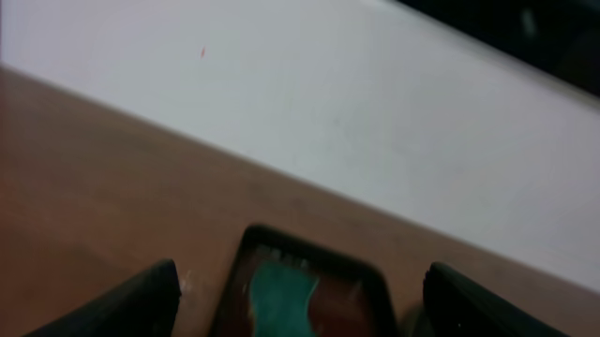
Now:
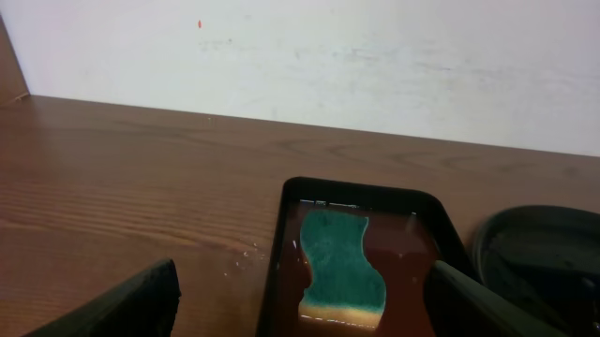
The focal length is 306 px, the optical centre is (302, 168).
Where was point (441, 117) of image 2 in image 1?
[399, 194]
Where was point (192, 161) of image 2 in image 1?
[159, 182]
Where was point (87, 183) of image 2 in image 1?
[43, 181]
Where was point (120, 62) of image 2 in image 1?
[113, 65]
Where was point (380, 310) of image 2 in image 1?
out of view
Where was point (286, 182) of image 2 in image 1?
[248, 226]
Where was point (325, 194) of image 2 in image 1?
[283, 246]
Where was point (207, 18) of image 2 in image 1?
[212, 52]
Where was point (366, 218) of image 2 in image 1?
[316, 278]
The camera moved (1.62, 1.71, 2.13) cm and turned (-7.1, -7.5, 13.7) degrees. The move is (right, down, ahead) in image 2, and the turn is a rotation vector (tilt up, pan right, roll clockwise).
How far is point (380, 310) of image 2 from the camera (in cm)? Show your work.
Same point in image 1: out of view, so can't triangulate
Depth by eye ~ 23.8 cm
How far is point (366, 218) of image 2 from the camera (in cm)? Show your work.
Same point in image 1: (316, 278)
Lens distortion: small
Corrected for the turn = (316, 278) rotated by (7.1, 7.5, -13.7) degrees = (376, 228)
Disparity in x = 376 - 366 = 10 px
Pixels from centre = 376 - 302 = 74 px
Depth = (focal length * move right - pixels from centre * move ahead) / disparity = (306 * 1.62 - 74 * 2.13) / 10 = (495.72 - 157.62) / 10 = 338.1 / 10 = 33.8 cm
